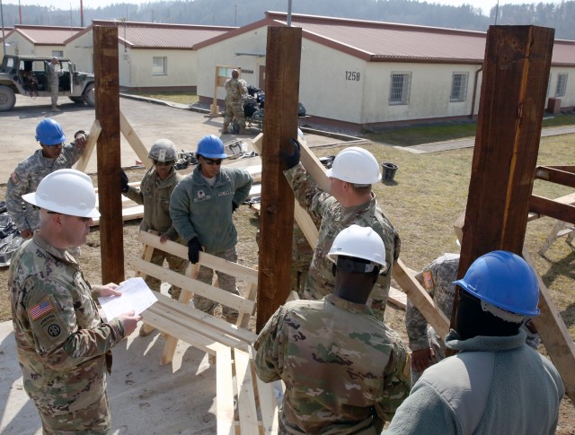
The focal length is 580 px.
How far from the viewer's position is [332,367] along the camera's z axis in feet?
7.59

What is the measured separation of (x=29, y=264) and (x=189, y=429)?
1889 millimetres

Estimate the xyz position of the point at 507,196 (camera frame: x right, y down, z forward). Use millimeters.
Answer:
(913, -86, 2428)

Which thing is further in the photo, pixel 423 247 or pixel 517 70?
pixel 423 247

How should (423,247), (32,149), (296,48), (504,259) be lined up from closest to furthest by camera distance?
(504,259) < (296,48) < (423,247) < (32,149)

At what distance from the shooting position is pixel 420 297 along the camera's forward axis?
3.60 meters

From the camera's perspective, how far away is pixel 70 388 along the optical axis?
2.93 meters

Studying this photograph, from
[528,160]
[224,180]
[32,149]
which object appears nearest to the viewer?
[528,160]

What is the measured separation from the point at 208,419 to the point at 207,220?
1.69 meters

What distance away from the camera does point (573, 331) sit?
19.4 ft

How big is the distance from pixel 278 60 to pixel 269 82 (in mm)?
143

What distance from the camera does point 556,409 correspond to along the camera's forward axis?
1.86 metres

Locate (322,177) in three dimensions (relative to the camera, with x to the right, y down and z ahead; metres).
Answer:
(0.23, -0.27, 3.83)

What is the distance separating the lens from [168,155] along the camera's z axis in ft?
17.0

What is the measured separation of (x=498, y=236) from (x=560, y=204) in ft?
3.43

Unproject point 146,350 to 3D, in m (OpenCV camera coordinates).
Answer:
(-1.22, 1.16, 5.08)

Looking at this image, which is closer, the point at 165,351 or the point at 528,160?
the point at 528,160

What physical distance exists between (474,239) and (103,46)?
3555 millimetres

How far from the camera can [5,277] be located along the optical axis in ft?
21.7

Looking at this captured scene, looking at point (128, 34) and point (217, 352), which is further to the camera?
point (128, 34)

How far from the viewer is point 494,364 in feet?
5.84

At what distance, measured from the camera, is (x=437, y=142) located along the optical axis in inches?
704

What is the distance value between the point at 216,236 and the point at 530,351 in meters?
3.55
